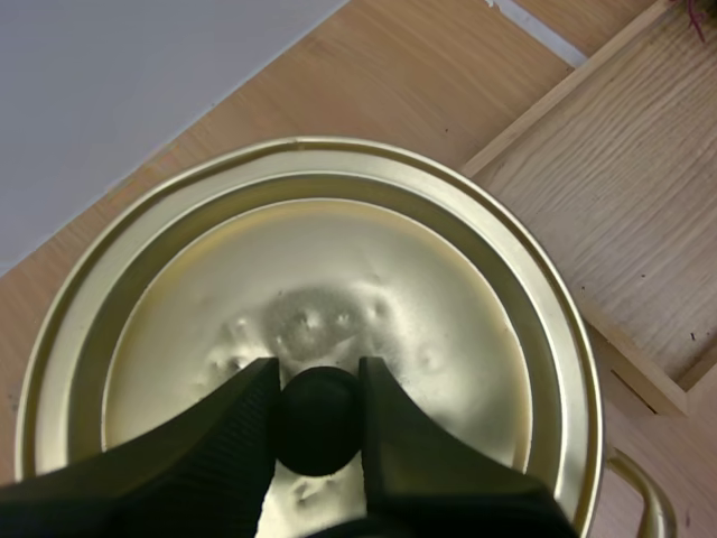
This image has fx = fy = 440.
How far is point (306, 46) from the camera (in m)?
0.291
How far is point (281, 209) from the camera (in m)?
0.148
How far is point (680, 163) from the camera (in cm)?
24.3
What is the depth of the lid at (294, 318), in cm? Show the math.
Physical span: about 16.4 cm
Edges: (58, 295), (588, 348)
Span in the image = sqrt((588 - 58)^2 + (348 - 295)^2) = 533 px
Depth = focal length * physical span / span in the image = 440 * 16.4 / 533 = 13.5 cm
